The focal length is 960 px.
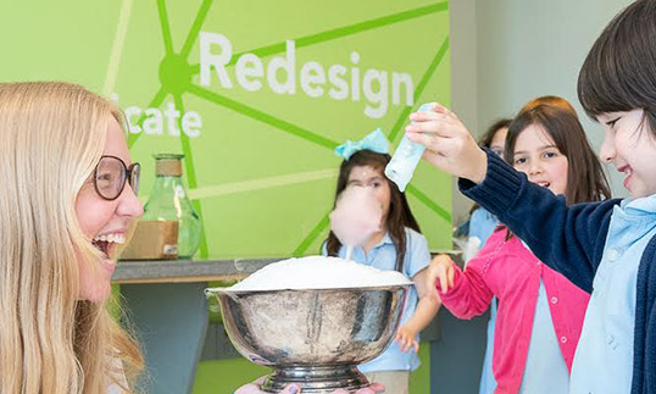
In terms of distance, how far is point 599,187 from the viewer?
271 centimetres

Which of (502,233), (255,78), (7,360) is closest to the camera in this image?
(7,360)

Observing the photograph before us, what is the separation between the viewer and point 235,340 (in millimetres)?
1332

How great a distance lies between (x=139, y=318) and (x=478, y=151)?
5.04ft

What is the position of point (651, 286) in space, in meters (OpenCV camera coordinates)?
(0.45, 0.12, 1.35)

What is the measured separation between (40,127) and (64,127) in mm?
29

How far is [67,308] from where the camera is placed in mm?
1310

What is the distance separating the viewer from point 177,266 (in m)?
2.46

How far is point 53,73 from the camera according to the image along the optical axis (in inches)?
110

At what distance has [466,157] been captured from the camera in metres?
1.55

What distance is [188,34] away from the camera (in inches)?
121

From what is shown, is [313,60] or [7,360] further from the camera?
[313,60]

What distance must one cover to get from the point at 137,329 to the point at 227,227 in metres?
0.50

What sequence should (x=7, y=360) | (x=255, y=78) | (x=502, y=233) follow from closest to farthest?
(x=7, y=360) < (x=502, y=233) < (x=255, y=78)

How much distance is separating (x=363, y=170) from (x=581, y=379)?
173 centimetres

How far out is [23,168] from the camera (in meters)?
1.25

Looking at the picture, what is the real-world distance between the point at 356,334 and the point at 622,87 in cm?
56

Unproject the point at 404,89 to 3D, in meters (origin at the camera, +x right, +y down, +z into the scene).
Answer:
(0.29, -0.41, 3.70)

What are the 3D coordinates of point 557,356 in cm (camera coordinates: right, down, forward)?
(57, 40, 240)

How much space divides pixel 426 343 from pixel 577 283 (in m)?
2.14

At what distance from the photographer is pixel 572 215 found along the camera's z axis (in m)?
1.70

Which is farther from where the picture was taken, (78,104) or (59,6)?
(59,6)

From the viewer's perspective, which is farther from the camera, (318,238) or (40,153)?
(318,238)
